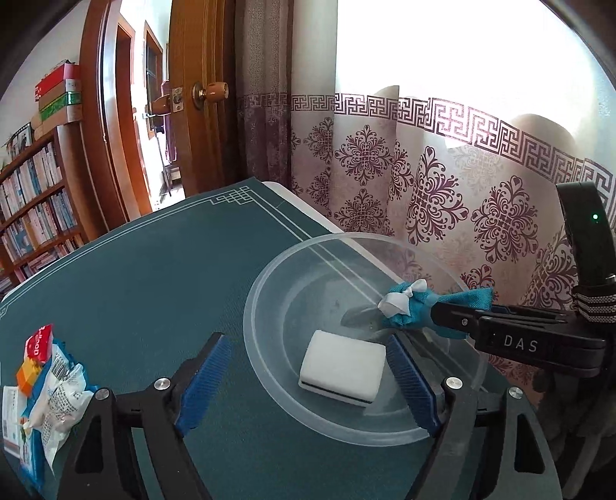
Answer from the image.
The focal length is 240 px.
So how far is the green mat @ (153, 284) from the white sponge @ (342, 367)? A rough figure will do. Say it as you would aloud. Twenty-four centimetres.
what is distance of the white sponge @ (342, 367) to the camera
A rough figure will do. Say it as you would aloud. Sixteen centimetres.
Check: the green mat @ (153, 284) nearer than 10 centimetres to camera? No.
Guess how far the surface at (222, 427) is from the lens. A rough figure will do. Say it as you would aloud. Fourteen centimetres.
